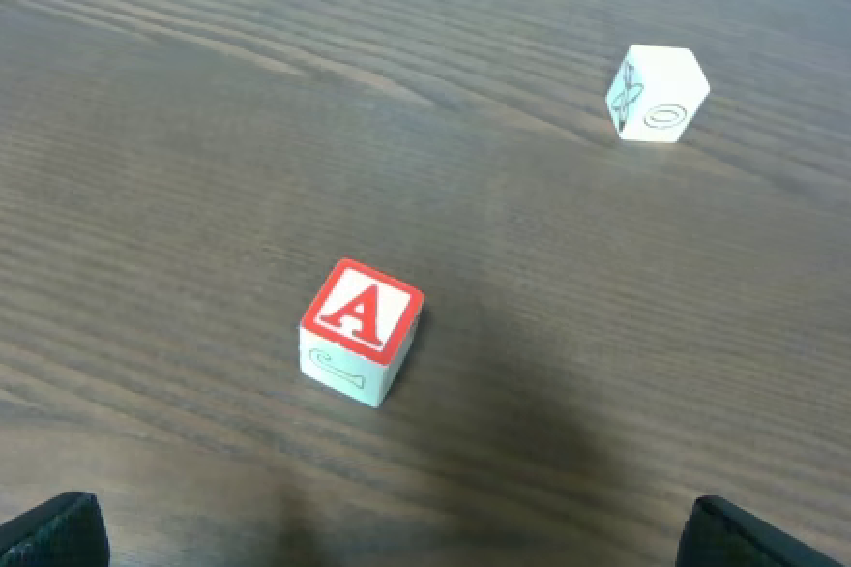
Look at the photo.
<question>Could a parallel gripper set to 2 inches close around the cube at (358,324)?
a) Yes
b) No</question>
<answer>a)</answer>
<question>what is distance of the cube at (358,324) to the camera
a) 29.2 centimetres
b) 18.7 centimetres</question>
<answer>b)</answer>
